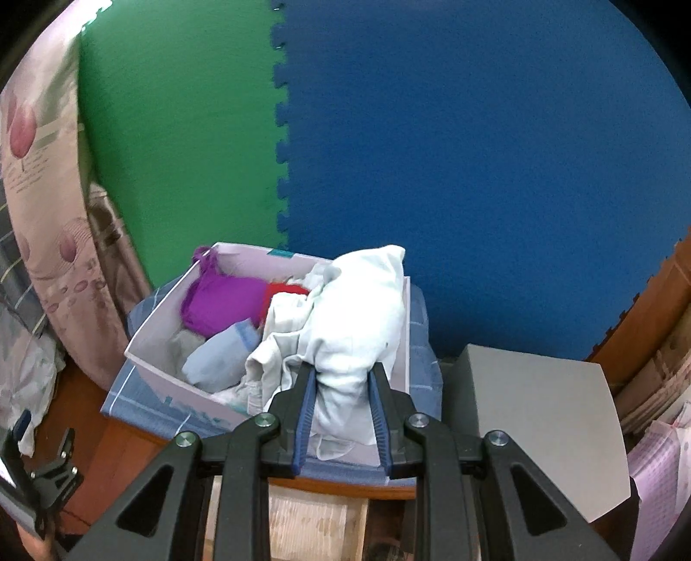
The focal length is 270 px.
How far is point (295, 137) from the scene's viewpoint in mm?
393

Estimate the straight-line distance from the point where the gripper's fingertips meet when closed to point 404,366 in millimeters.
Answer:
141

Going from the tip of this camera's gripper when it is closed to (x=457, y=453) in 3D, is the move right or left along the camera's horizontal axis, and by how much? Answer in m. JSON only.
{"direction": "right", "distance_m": 0.031}

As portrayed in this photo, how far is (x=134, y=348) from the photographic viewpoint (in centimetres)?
22.1

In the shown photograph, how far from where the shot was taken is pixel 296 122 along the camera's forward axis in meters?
0.373

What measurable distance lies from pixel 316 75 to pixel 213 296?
1.209ft

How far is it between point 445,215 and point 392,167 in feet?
0.431

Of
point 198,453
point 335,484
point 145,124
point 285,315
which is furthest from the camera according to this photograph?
point 145,124

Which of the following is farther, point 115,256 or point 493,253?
point 115,256

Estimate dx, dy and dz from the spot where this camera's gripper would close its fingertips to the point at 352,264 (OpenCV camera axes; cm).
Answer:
(0.5, -5.4, 0.7)

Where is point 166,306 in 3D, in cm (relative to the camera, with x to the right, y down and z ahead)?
(-21.3, 1.0, 27.6)

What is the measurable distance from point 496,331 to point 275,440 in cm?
66.6

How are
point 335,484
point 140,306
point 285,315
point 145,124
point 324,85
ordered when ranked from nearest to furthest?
point 285,315 < point 335,484 < point 324,85 < point 145,124 < point 140,306

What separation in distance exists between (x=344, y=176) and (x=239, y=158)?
210mm

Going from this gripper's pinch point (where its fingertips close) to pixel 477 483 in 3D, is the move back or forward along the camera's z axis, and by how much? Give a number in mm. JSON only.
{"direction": "back", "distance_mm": 72}

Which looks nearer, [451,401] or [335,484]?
[335,484]

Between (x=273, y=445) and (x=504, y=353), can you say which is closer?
(x=273, y=445)

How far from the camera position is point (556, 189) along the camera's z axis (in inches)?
13.25

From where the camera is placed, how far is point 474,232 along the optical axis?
17.62 inches

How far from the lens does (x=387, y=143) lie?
373 millimetres

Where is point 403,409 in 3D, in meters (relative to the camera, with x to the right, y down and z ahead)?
(0.021, 0.038, 0.083)

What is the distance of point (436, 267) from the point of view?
51.7 cm

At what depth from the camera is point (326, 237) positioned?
1.713 feet

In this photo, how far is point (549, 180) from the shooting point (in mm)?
331

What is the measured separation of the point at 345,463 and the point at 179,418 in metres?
0.215

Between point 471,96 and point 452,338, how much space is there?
21.57 inches

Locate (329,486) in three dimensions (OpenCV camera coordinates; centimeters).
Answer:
(-1.3, 21.6, 24.8)
